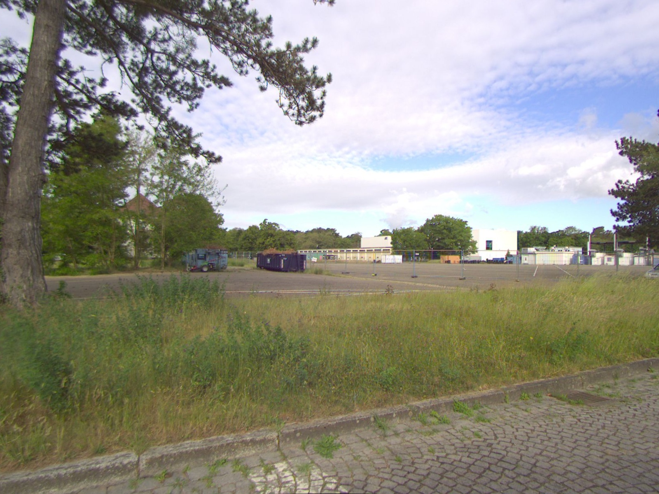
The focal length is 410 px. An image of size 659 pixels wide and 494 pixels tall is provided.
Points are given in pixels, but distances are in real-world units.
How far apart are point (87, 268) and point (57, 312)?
23445mm

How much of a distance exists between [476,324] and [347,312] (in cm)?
242

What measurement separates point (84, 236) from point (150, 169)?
5.66m

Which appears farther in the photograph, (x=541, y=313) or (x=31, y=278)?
(x=31, y=278)

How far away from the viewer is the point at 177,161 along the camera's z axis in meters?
28.9

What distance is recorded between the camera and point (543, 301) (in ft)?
27.8

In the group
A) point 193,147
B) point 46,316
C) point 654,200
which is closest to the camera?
point 46,316

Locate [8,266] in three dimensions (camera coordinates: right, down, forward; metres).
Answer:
(-5.85, 0.36, 7.45)

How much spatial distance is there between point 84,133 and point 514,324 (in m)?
12.7

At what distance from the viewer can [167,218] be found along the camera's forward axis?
1046 inches

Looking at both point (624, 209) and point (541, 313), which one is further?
point (624, 209)

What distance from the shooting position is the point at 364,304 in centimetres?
882

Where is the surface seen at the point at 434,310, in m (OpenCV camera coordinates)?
(2.10, 1.22, 8.08)

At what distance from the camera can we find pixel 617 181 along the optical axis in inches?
1147

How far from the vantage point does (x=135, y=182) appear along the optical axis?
28071 mm

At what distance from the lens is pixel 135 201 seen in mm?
28690

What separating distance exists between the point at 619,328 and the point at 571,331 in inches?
49.1

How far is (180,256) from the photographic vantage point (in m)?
33.0

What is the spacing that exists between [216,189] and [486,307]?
2560cm

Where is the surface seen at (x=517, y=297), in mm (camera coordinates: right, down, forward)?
(4549, 1176, 9738)

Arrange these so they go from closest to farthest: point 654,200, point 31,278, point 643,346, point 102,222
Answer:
point 643,346 < point 31,278 < point 102,222 < point 654,200

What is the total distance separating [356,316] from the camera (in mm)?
7806

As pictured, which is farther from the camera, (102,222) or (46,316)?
(102,222)
